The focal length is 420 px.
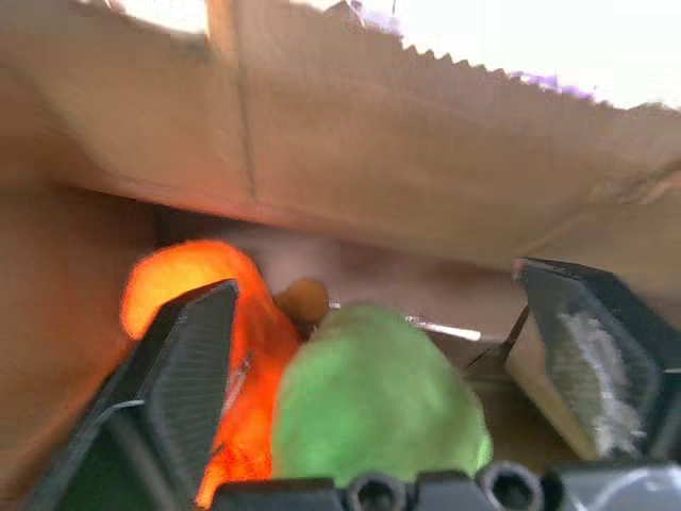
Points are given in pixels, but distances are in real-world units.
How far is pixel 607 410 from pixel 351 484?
46mm

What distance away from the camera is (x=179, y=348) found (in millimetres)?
74

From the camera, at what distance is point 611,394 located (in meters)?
0.071

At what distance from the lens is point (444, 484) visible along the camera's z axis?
60 millimetres

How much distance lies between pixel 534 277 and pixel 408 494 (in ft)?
0.193

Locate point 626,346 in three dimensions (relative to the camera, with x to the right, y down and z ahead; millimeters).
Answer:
(47, 15, 67)

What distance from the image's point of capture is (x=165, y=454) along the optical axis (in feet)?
0.221

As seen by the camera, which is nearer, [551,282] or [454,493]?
[454,493]

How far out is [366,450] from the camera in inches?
4.36

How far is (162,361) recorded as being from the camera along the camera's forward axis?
0.069m

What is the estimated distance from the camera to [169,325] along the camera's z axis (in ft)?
0.251

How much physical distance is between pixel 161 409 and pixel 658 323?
83 millimetres

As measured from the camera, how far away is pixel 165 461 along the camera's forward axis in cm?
6.7

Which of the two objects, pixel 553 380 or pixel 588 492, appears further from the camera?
pixel 553 380

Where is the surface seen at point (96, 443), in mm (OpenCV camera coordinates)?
(-33, 26, 57)

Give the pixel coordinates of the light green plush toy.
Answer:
(371, 409)

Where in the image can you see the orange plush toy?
[192,282]
